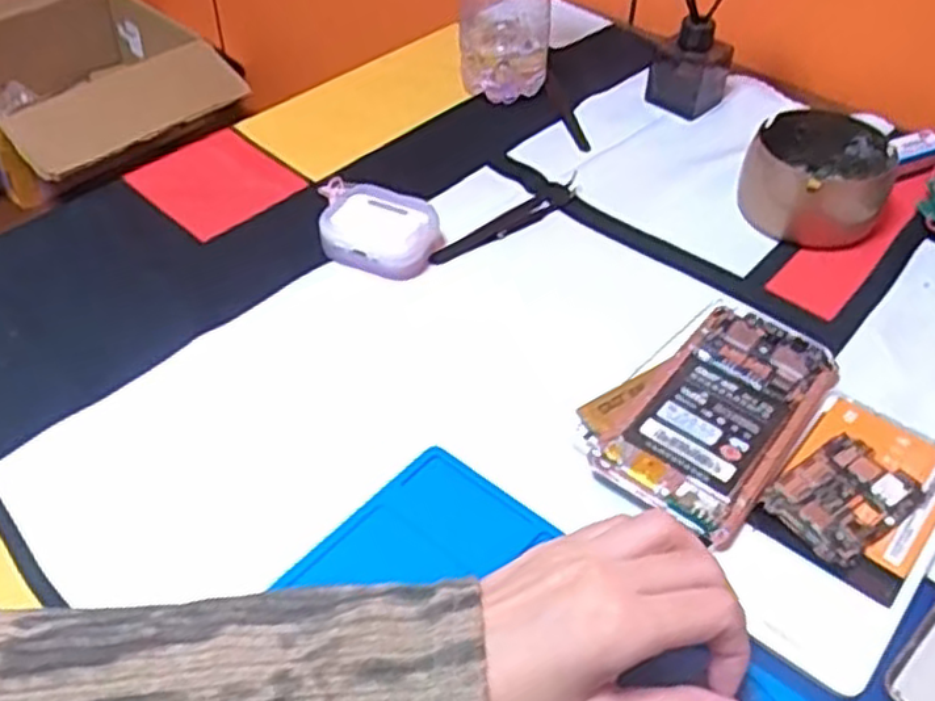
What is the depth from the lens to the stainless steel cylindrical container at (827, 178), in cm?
55.2
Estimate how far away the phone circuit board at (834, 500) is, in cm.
40.0
